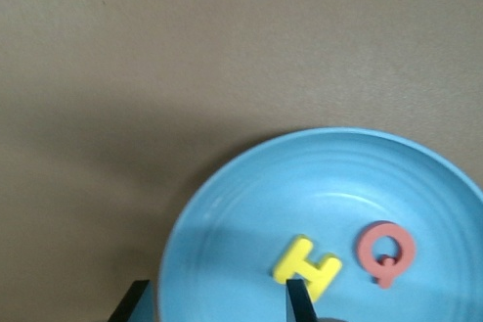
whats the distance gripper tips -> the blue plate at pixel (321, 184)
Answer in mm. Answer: 89 mm
